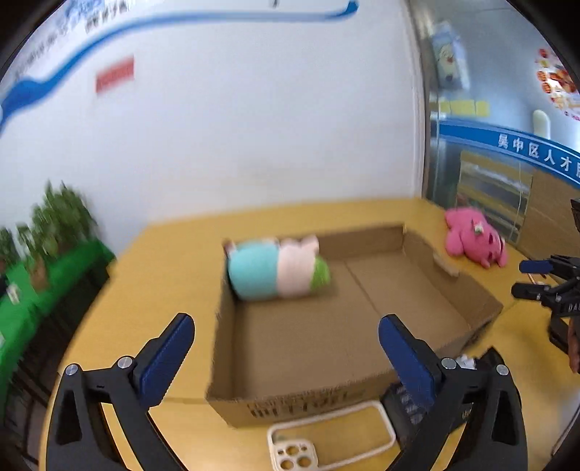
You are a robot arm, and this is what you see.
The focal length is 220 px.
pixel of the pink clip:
no pink clip visible
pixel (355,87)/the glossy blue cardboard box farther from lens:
not visible
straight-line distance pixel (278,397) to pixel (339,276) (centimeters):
32
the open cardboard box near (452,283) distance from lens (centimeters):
35
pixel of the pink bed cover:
not in the image
